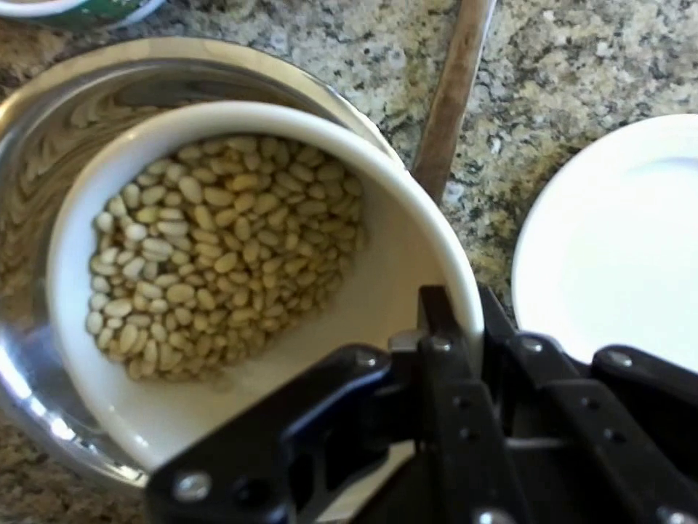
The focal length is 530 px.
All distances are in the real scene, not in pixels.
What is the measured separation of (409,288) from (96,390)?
108mm

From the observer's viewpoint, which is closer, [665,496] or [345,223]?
[665,496]

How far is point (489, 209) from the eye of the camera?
0.332 m

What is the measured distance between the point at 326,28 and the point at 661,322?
28.4cm

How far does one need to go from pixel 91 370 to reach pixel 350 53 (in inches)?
8.68

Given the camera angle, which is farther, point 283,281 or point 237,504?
point 283,281

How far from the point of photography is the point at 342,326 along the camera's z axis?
193 millimetres

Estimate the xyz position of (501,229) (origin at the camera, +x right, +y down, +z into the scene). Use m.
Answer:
(0.096, -0.020, 0.335)

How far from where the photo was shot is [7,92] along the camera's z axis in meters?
0.313

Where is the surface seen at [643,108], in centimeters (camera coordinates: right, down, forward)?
(17.4, -9.1, 31.4)

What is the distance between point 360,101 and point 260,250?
0.549 ft

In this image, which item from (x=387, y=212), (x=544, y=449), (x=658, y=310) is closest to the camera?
(x=544, y=449)

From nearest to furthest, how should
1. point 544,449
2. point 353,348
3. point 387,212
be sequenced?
1. point 544,449
2. point 353,348
3. point 387,212

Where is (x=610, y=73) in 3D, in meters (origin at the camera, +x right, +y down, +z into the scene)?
(0.153, -0.110, 0.310)

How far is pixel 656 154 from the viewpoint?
315 millimetres

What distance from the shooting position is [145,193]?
16.5 cm

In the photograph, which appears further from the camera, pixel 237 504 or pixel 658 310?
pixel 658 310

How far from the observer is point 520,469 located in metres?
0.089

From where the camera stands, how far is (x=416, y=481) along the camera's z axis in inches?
3.45

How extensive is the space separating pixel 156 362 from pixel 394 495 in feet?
0.413

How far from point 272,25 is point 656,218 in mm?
260

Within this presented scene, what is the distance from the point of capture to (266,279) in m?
0.183

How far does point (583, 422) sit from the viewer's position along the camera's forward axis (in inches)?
3.62
